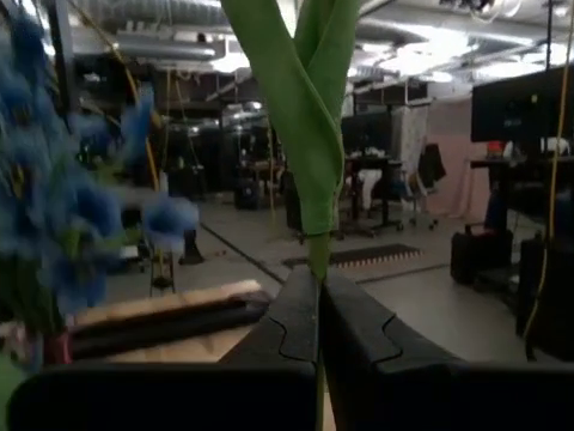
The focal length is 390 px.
Operator: Which of the two, the surface at column 250, row 172 or the surface at column 257, row 343, is further from the camera?
Robot: surface at column 250, row 172
Operator: How far apart are the surface at column 219, row 120 and the surface at column 257, row 343 in real space, point to point? Answer in metres. Just the number.
Robot: 5.18
Operator: depth of the surface at column 219, row 120
Answer in metres. Just the number.
Robot: 5.01
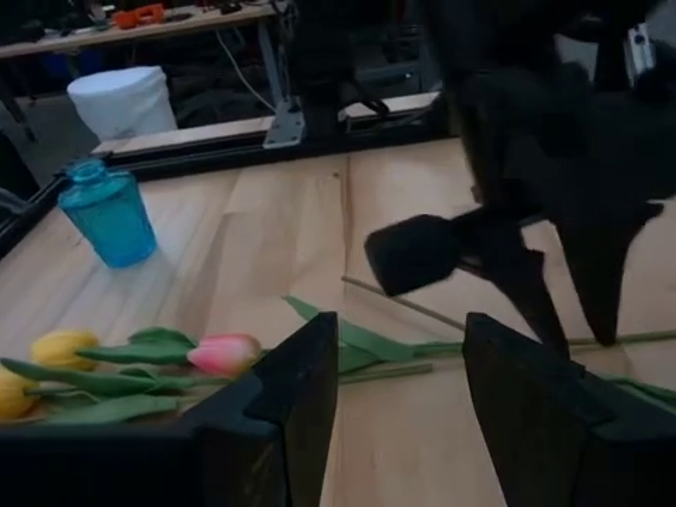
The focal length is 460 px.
Operator: Which of the two, the surface at column 420, row 406 or the surface at column 40, row 238, is further from the camera?
Robot: surface at column 40, row 238
Operator: How far apart are the surface at column 41, row 44 and the surface at column 420, row 406 in real space, point to point? Answer in metres. Just the number.
Robot: 3.35
Operator: depth of the surface at column 41, row 44
Answer in metres. Just the number.
Robot: 2.78
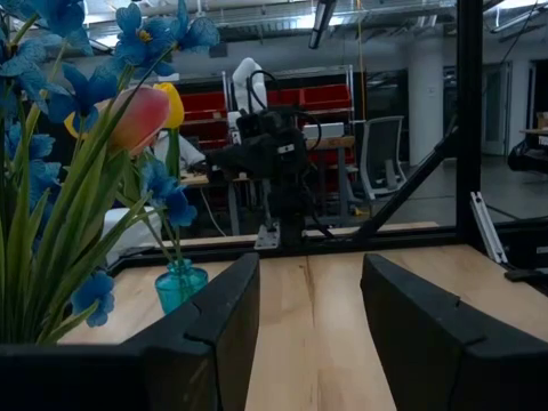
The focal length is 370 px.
Operator: Which of the two, the surface at column 430, row 387 or the surface at column 537, row 248, is further from the camera?
Robot: surface at column 537, row 248
Operator: How far apart are the surface at column 538, row 88 and the surface at column 378, row 174 in real space, point to point? Answer in metres. Just the number.
Robot: 2.96
Operator: depth of the surface at column 538, row 88
Answer in metres. Just the number.
Robot: 4.67
